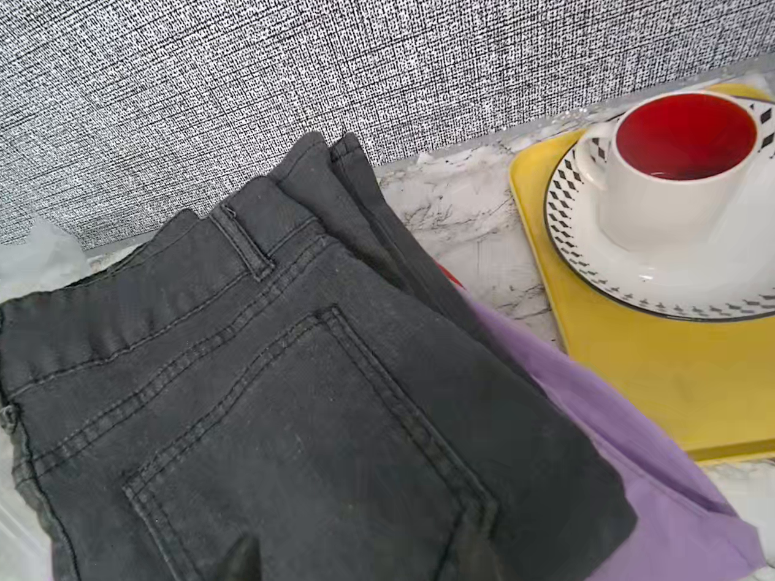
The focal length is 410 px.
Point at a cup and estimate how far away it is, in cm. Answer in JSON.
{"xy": [666, 161], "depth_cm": 32.9}
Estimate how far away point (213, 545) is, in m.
0.165
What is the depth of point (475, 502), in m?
0.136
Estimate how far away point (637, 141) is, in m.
0.320
